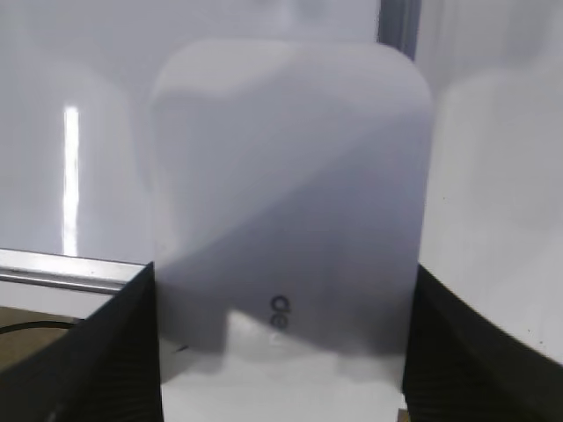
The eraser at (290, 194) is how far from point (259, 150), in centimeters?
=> 1.2 centimeters
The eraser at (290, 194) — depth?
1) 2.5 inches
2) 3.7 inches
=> 2) 3.7 inches
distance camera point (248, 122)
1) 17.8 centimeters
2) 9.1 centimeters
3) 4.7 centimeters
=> 2) 9.1 centimeters
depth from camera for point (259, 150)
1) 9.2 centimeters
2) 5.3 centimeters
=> 1) 9.2 centimeters
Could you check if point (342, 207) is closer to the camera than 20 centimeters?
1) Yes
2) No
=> 1) Yes
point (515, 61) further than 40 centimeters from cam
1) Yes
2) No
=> 2) No
